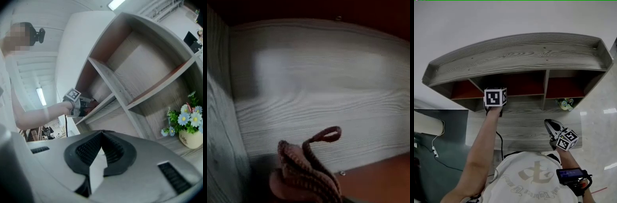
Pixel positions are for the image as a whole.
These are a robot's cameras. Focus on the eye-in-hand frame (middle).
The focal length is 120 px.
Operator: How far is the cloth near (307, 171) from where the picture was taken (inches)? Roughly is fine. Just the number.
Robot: 3
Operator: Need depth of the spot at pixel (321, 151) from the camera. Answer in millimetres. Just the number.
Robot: 147
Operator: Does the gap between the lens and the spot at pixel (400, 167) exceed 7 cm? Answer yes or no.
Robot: Yes
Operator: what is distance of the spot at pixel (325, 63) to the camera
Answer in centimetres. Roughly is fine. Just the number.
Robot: 14
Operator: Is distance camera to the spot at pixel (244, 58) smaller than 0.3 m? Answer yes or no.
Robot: Yes
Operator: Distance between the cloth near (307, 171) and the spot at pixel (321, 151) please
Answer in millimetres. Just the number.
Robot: 69
